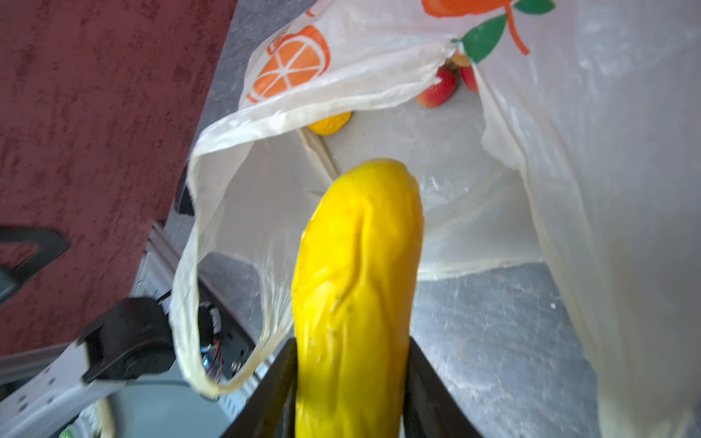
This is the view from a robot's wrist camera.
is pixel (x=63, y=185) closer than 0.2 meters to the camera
No.
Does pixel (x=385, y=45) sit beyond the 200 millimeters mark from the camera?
No.
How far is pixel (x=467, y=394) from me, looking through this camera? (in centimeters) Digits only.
22.4
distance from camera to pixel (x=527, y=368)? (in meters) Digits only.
0.205
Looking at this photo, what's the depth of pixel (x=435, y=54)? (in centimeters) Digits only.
10.7
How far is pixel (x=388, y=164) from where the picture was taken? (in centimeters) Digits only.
7.8
